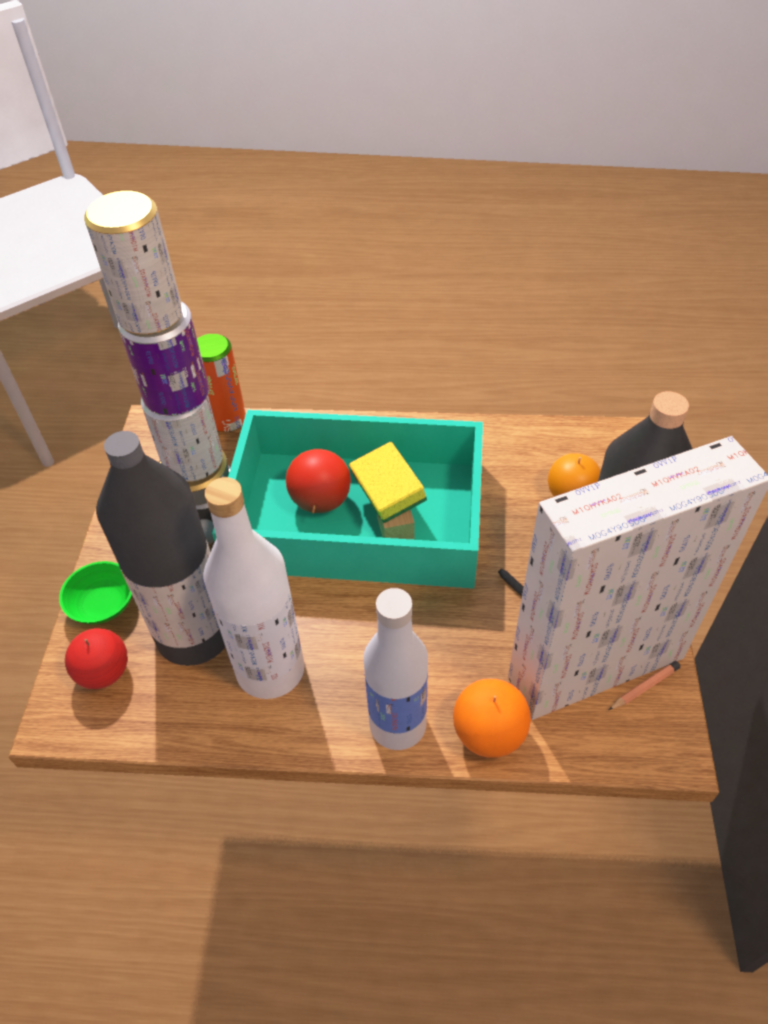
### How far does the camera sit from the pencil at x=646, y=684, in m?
0.91

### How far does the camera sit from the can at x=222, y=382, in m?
1.10

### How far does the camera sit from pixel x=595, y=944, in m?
1.42

